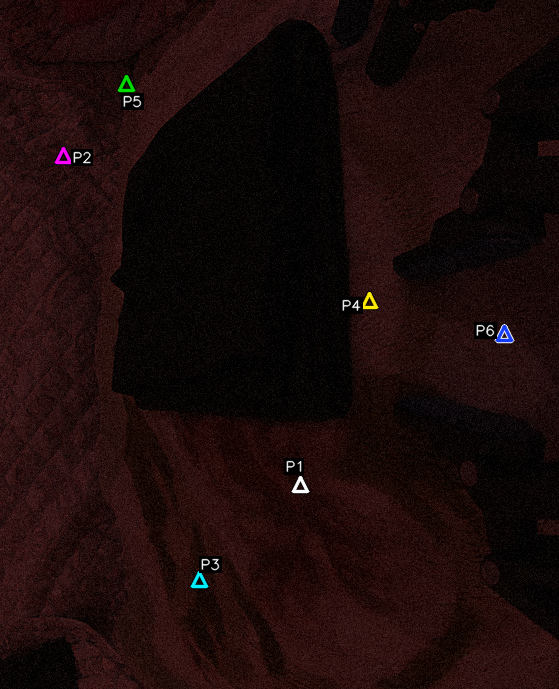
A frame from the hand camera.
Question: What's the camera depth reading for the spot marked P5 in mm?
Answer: Roughly 420 millimetres from the viewpoint.

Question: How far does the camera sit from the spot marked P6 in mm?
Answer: 92 millimetres, roughly.

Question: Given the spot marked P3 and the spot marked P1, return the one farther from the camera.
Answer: The spot marked P3 sits farther back.

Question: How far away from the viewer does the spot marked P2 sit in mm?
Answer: Depth: 358 millimetres.

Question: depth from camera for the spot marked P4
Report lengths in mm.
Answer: It's about 127 millimetres away.

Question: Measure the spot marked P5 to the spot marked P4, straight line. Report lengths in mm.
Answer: About 600 millimetres, straight-line.

